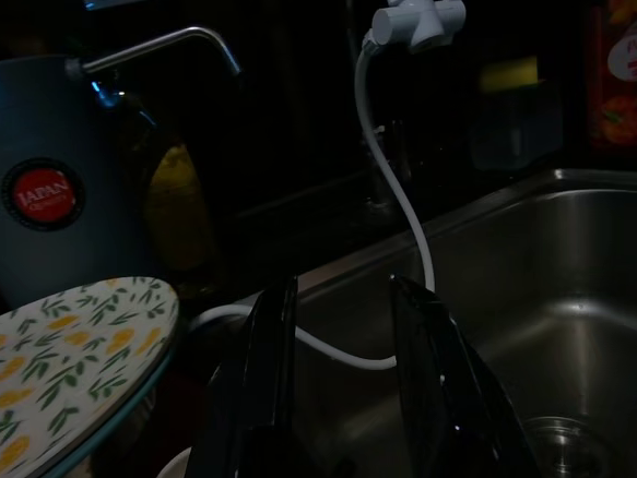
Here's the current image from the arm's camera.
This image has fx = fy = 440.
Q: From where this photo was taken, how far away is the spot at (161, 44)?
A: approximately 29.2 cm
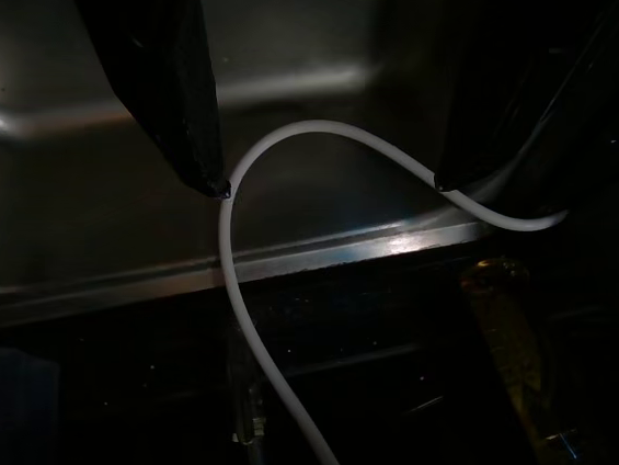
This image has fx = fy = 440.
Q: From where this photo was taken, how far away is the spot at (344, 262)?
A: approximately 41.3 cm
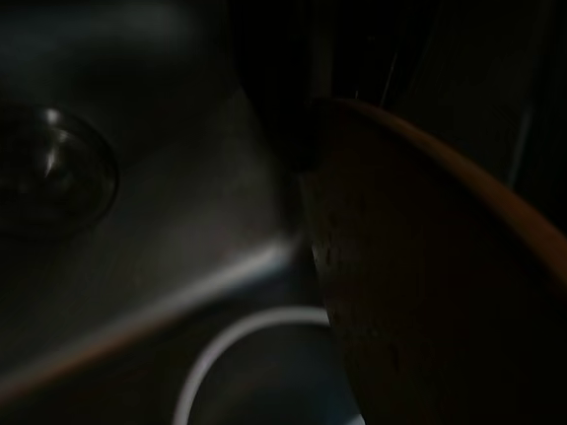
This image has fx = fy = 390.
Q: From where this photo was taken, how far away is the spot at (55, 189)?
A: approximately 30.1 cm
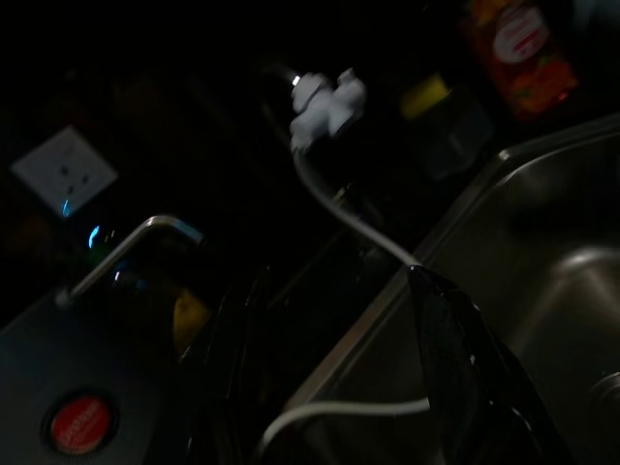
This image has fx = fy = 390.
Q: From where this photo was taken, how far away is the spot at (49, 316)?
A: approximately 28.5 cm
